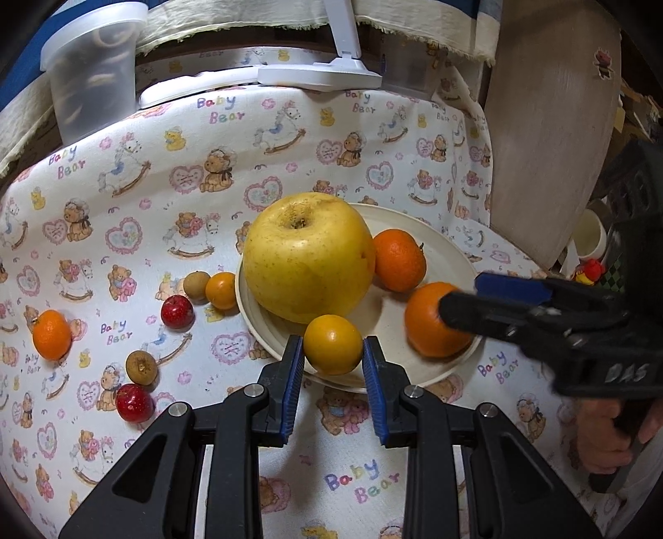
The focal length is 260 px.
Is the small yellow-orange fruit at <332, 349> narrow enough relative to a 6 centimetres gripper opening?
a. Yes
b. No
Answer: a.
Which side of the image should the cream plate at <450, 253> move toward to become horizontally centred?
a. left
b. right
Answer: a.
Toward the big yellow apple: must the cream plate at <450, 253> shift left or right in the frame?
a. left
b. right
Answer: a.
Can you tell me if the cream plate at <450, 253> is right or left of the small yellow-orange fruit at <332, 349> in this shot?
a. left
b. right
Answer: b.
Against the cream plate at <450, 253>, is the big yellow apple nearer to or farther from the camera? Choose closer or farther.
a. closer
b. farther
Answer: a.
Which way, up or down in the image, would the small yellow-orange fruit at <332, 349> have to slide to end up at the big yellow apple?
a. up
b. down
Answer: a.
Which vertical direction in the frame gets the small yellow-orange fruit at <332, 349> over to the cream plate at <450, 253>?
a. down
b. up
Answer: b.
